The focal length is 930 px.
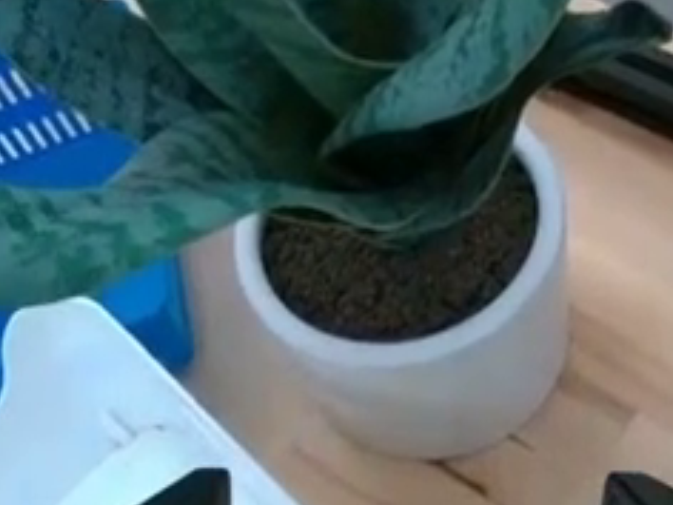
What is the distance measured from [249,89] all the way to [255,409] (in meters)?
0.14

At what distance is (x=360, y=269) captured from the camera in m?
0.26

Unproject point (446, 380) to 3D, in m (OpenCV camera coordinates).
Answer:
(0.030, 0.035, 0.253)

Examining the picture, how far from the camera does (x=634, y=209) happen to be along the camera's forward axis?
33.4 cm

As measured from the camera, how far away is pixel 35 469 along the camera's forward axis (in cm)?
30.7

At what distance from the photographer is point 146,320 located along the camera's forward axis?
0.974 feet

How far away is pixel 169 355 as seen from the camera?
32.6 cm

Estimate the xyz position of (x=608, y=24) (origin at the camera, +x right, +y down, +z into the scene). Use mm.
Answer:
(45, -37, 158)

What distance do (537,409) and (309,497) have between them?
0.08 meters

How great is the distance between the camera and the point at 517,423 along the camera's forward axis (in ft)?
0.97

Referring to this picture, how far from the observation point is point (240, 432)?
32.5 cm

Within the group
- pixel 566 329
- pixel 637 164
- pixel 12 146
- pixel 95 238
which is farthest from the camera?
pixel 12 146

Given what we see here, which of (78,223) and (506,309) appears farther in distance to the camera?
(506,309)

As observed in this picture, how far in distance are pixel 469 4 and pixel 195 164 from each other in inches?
2.33

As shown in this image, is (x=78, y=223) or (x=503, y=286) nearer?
(x=78, y=223)

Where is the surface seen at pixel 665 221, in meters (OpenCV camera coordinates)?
(0.116, -0.010, 0.328)

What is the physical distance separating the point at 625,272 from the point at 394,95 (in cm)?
18.1

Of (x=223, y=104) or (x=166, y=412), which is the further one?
(x=166, y=412)

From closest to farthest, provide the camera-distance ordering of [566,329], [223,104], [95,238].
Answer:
[95,238] < [223,104] < [566,329]

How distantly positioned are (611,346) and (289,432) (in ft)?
0.37

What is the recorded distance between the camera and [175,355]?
0.33 meters

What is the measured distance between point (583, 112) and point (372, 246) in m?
0.14

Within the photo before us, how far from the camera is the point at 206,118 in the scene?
8.11 inches
